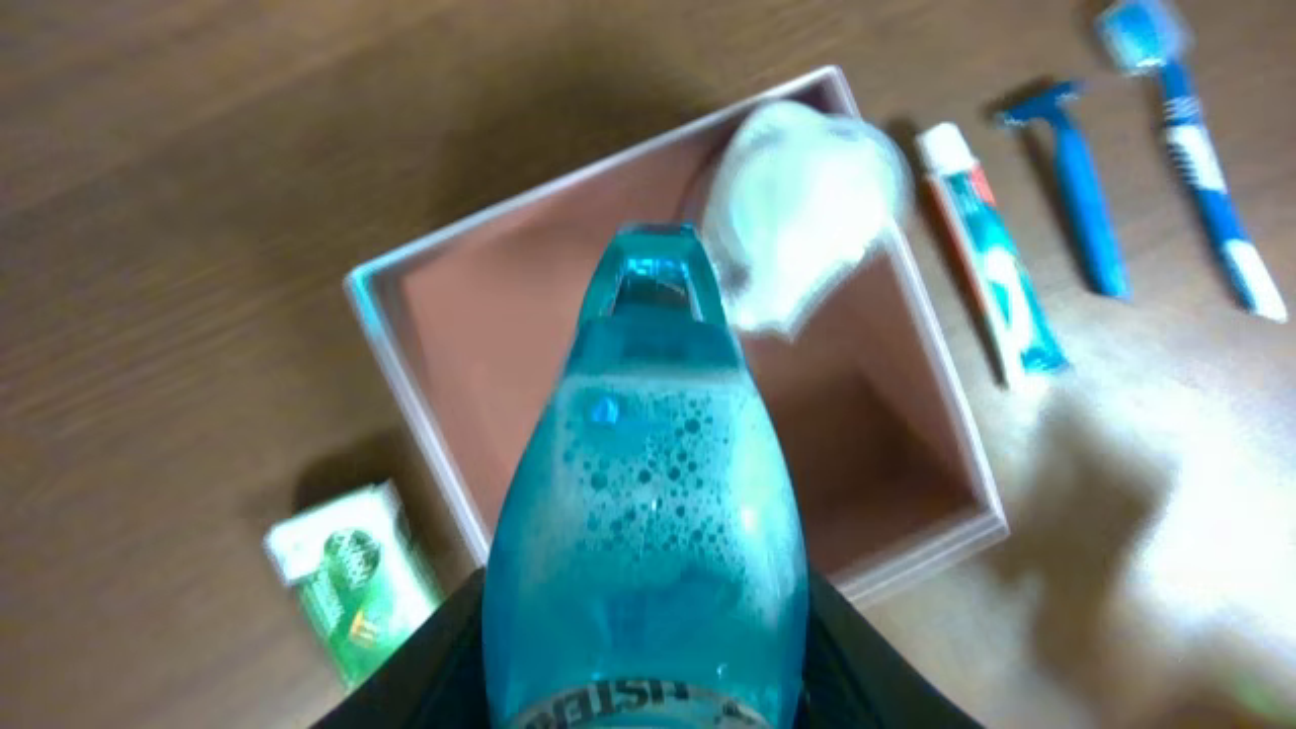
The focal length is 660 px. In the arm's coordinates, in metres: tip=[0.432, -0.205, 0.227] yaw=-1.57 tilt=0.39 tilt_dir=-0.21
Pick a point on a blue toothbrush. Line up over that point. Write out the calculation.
Blue toothbrush: at (1163, 41)
Spot straight below the gripper: (644, 598)
Gap right in the picture ≈ 0.279 m
Gap up in the picture ≈ 0.182 m
Picture right, in the arm's axes = (cos(yaw), sin(yaw)) = (cos(-1.57), sin(-1.57)) = (0.001, -1.000)
Picture up, in the arm's axes = (-sin(yaw), cos(yaw)) = (1.000, 0.001)
Move = gap right × picture right + gap up × picture up = 0.279 × (0.001, -1.000) + 0.182 × (1.000, 0.001) = (0.182, -0.279) m
Goal = tip + move = (0.432, -0.205) + (0.182, -0.279) = (0.614, -0.484) m
Distance to move = √(0.182² + (-0.279)²) = 0.333 m
Lined up to begin with (within 0.02 m)? 0.333 ≥ 0.02, so no
